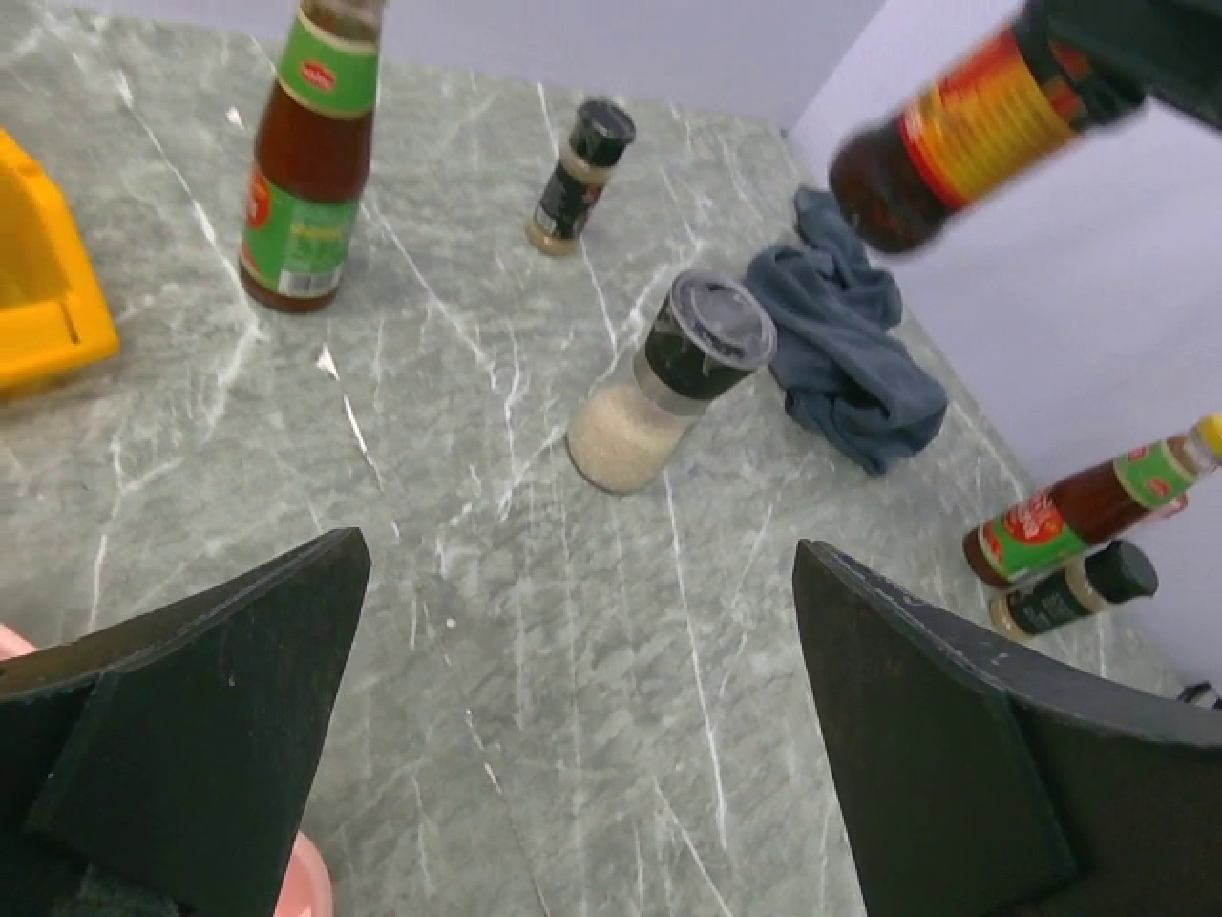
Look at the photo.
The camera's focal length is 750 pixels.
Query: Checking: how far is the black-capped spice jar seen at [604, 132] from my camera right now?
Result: That's 46.9 cm.
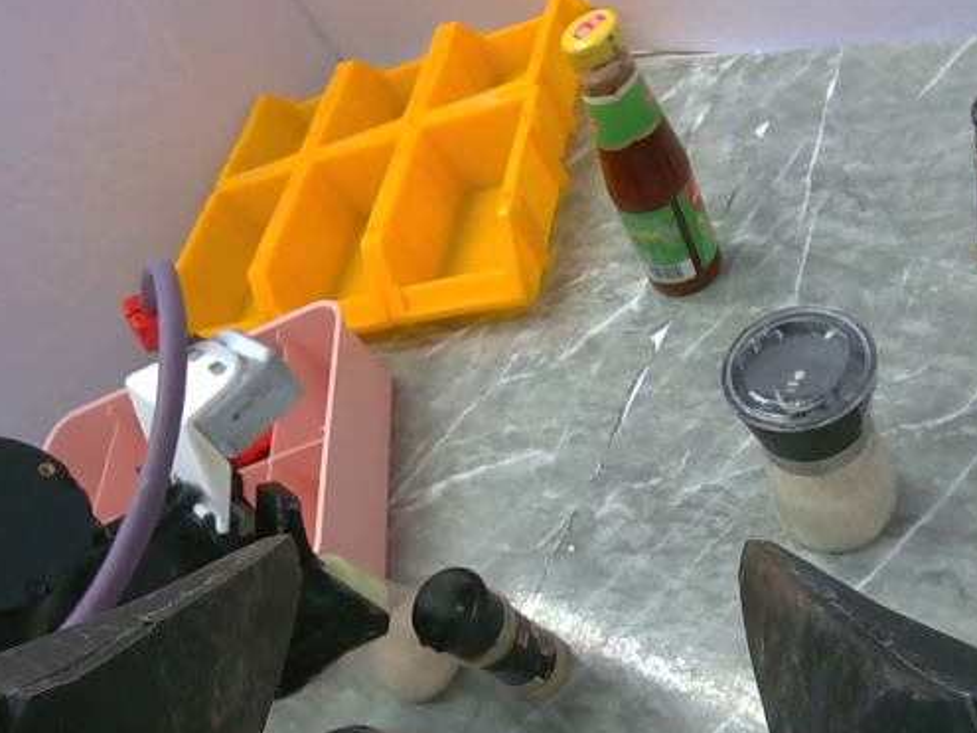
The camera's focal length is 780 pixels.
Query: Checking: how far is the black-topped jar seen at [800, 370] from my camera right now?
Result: That's 31.7 cm.
